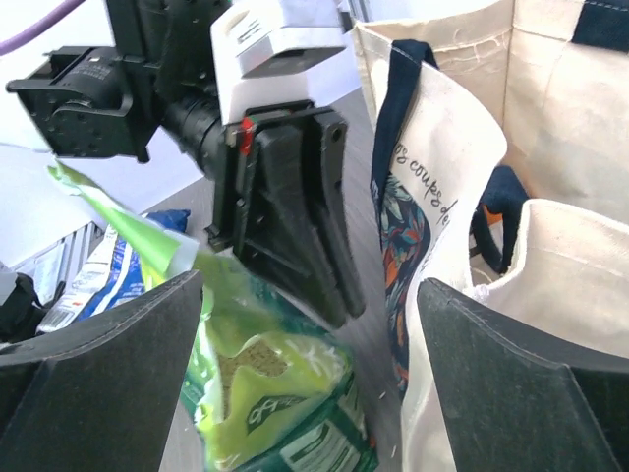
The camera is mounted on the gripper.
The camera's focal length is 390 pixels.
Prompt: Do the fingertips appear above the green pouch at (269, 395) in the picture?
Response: yes

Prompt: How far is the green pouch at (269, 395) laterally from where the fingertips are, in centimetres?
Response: left by 2.4 cm

